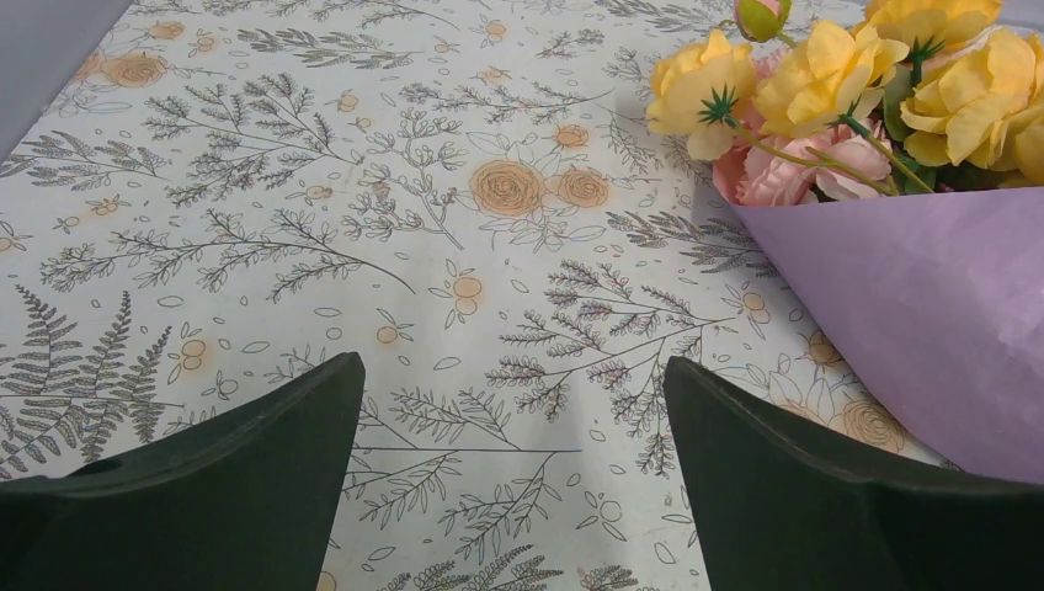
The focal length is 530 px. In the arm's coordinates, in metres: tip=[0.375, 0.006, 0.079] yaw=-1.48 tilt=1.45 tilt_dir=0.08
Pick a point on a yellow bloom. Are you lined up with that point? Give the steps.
Yellow bloom: pixel (831, 74)
Where the gripper would land if lowered vertically: (499, 445)
Error right in the picture ≈ 0.130 m
Error up in the picture ≈ 0.134 m
Picture right, in the arm's axes = (cos(yaw), sin(yaw)) = (cos(-1.48), sin(-1.48)) = (0.091, -0.996)
Picture up, in the arm's axes = (-sin(yaw), cos(yaw)) = (0.996, 0.091)
Move = error right × picture right + error up × picture up = 0.130 × (0.091, -0.996) + 0.134 × (0.996, 0.091) = (0.145, -0.117) m
Target = tip + move = (0.375, 0.006) + (0.145, -0.117) = (0.520, -0.111) m
Distance to move = √(0.145² + (-0.117)²) = 0.186 m
Lined up (within 0.02 m)? 0.186 ≥ 0.02, so no
